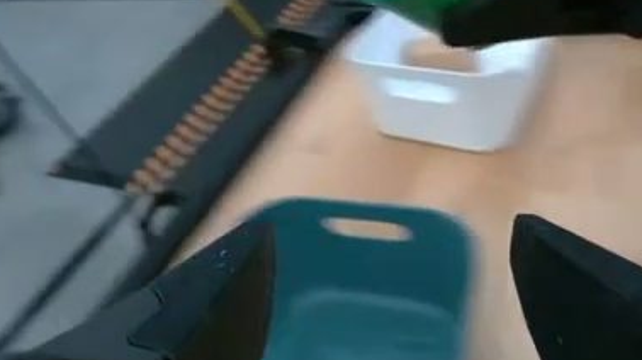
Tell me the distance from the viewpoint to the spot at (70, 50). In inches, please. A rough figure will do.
114
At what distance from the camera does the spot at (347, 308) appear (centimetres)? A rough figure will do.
36
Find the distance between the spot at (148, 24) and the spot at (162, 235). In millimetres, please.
2688
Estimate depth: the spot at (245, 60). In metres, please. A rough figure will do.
2.31
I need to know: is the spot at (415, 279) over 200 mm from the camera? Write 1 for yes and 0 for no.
1
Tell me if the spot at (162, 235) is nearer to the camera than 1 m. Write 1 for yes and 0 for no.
1
